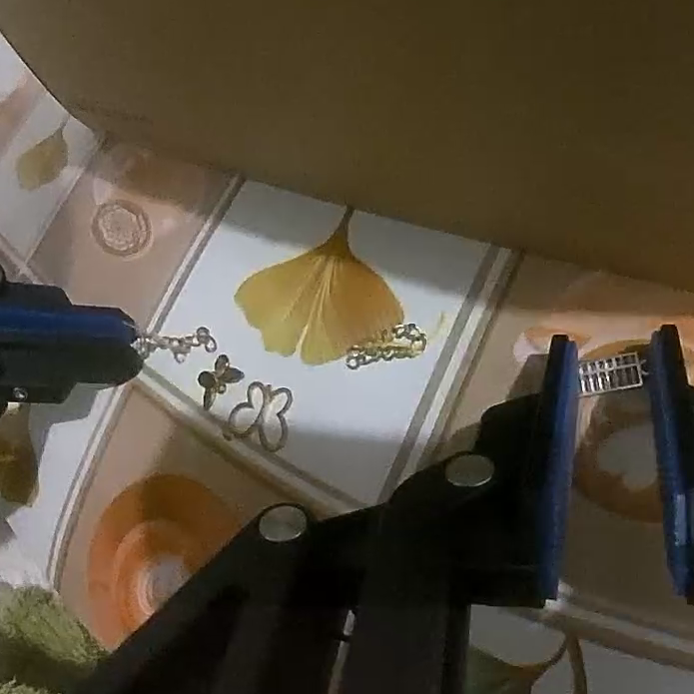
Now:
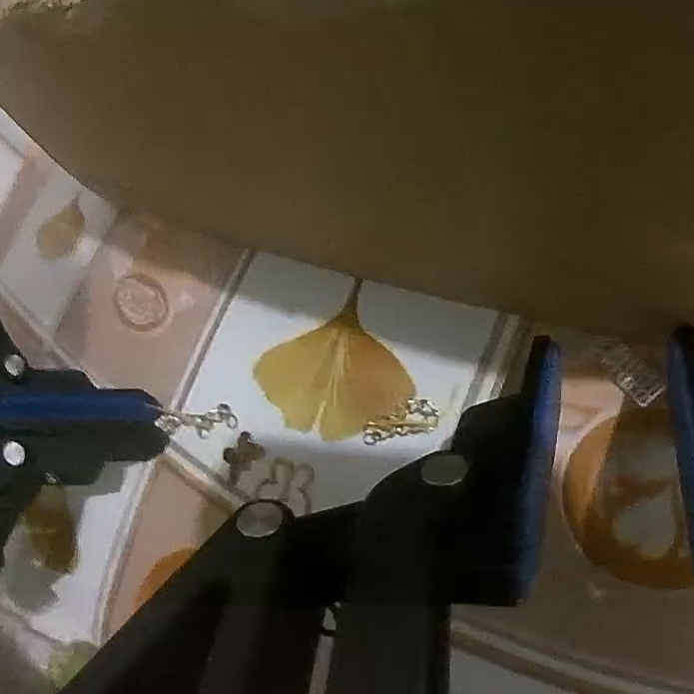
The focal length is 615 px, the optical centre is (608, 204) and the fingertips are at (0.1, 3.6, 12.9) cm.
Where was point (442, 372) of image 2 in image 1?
[431, 300]
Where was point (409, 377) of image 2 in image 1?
[398, 303]
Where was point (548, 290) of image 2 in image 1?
[544, 224]
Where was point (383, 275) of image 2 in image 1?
[376, 205]
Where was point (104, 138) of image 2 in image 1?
[103, 56]
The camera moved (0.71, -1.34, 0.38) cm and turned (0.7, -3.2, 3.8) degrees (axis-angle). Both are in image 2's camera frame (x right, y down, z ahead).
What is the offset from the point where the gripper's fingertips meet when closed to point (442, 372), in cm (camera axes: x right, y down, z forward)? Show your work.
Match in image 1: (431, 300)
Lens distortion: too large to triangulate
Depth by eye ≈ 14.1 cm
Right of the camera ≈ -4.0 cm
Down from the camera ≈ 4.1 cm
From the fingertips = (right, down, depth) − fingertips = (-4.0, 4.1, 14.1) − (0.1, 3.6, 12.9) = (-4.1, 0.5, 1.2) cm
If I closed now, would that point be between the fingertips? maybe
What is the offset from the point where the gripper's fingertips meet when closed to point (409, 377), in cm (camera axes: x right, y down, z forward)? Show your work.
Match in image 1: (398, 303)
Lens distortion: too large to triangulate
Depth by eye ≈ 14.1 cm
Right of the camera ≈ -4.9 cm
Down from the camera ≈ 4.3 cm
From the fingertips = (right, down, depth) − fingertips = (-4.9, 4.3, 14.1) − (0.1, 3.6, 12.9) = (-5.0, 0.7, 1.2) cm
If I closed now, would that point be between the fingertips? maybe
